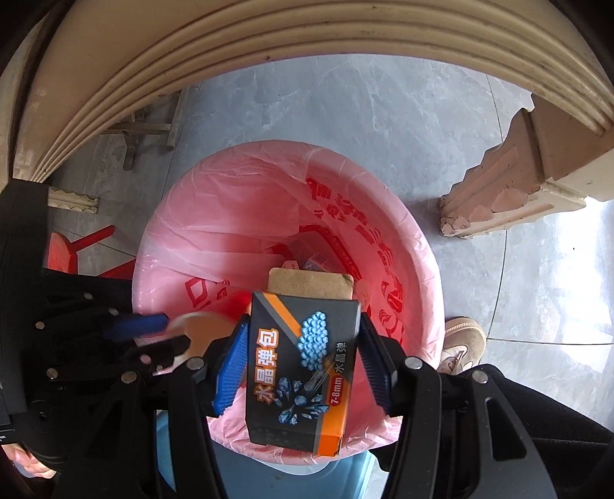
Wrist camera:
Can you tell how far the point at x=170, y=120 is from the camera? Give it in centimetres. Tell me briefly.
I'd say 56.0 cm.
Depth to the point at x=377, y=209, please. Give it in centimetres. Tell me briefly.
13.5 cm from the camera.
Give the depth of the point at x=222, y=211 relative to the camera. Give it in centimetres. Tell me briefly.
It's roughly 21.8 cm from the lens.
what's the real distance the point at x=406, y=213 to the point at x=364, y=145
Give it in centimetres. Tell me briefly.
Just about 33.7 cm.
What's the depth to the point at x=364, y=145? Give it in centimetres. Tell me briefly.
I'd estimate 39.7 cm.
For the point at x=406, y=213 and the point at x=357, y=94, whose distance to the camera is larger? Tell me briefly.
I think the point at x=357, y=94.
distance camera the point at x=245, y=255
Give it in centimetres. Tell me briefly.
30.7 cm from the camera.
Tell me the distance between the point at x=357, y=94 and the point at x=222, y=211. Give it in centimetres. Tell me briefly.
About 40.1 cm apart.
